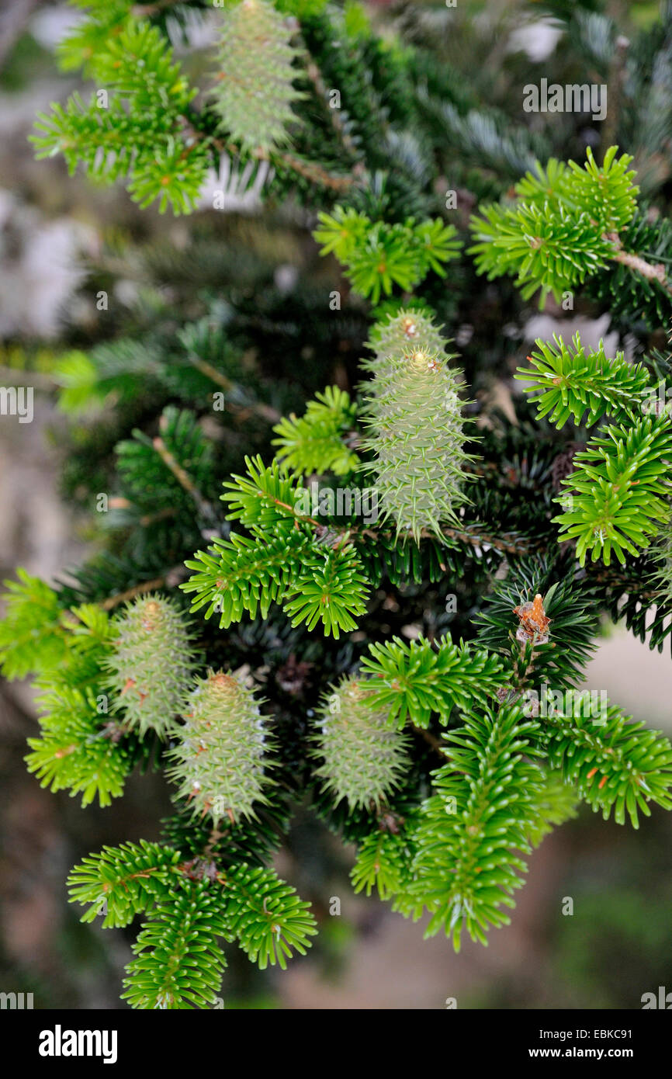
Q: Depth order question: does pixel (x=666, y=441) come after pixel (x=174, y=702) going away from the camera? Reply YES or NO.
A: NO
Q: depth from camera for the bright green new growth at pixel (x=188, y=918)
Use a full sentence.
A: The bright green new growth at pixel (x=188, y=918) lies at roughly 348 mm from the camera.
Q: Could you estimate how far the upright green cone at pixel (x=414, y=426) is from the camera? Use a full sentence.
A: From where the picture was taken, the upright green cone at pixel (x=414, y=426) is about 331 mm away.
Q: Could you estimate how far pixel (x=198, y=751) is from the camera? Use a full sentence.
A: Looking through the camera, pixel (x=198, y=751) is about 358 mm away.
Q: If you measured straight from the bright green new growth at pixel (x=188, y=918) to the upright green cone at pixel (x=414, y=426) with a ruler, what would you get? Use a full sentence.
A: Measured point to point, the bright green new growth at pixel (x=188, y=918) and the upright green cone at pixel (x=414, y=426) are 223 mm apart.
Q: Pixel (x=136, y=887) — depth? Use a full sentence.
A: Pixel (x=136, y=887) appears at a camera distance of 356 mm.
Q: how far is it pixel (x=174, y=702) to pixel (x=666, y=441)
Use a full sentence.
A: A string stretched from pixel (x=174, y=702) to pixel (x=666, y=441) would measure 240 mm.
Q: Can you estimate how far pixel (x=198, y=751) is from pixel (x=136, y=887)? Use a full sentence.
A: Going straight from pixel (x=136, y=887) to pixel (x=198, y=751) covers 63 mm.
